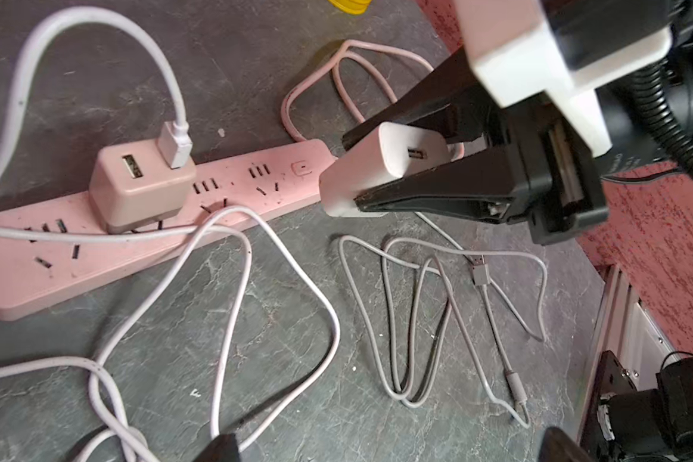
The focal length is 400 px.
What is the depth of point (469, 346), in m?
0.40
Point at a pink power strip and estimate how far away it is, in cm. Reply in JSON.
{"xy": [29, 276], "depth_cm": 18.9}
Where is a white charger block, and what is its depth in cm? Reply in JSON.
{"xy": [398, 149], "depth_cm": 19.0}
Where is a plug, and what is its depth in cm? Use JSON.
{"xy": [140, 189], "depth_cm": 19.3}
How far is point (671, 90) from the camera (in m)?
0.17
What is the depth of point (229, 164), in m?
0.28
